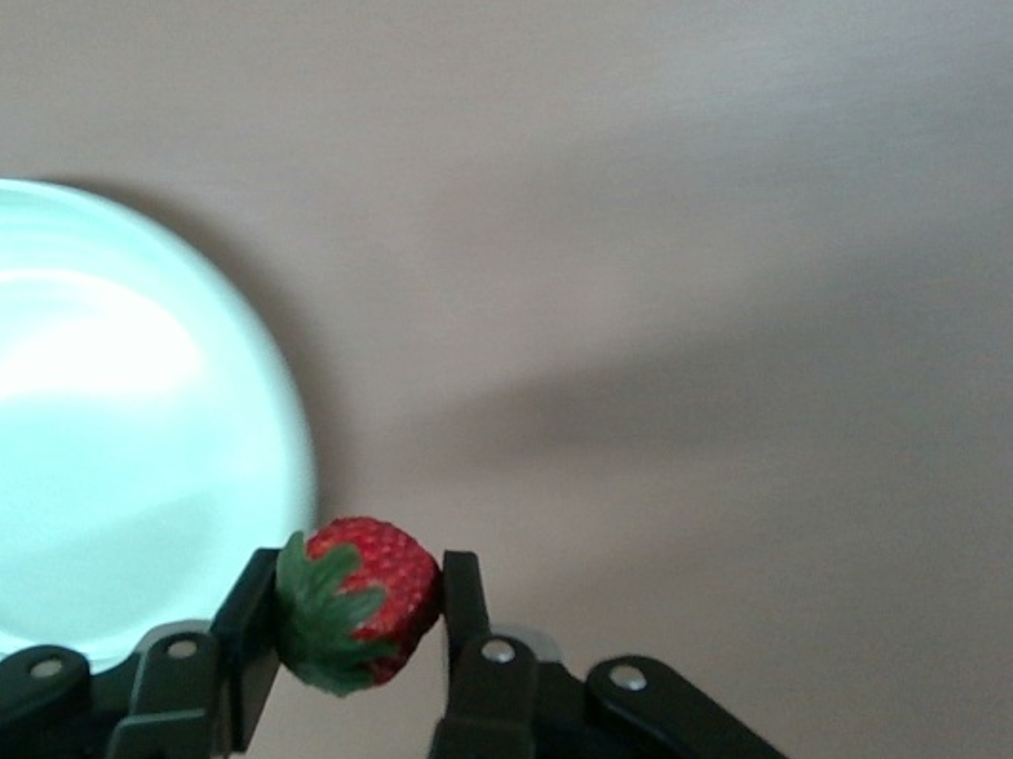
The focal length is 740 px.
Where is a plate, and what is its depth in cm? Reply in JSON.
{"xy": [4, 428], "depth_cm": 26.2}
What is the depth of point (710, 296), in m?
0.249
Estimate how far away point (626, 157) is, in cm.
24.5
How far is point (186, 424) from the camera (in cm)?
25.6
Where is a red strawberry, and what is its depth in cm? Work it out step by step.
Location: (359, 599)
Edge pixels: (357, 517), (357, 691)
Apparent span = 691 - 517 = 174 px
Physical span ≈ 3.0 cm
Distance = focal length * physical span / apparent span = 740 * 3.0 / 174 = 12.8 cm
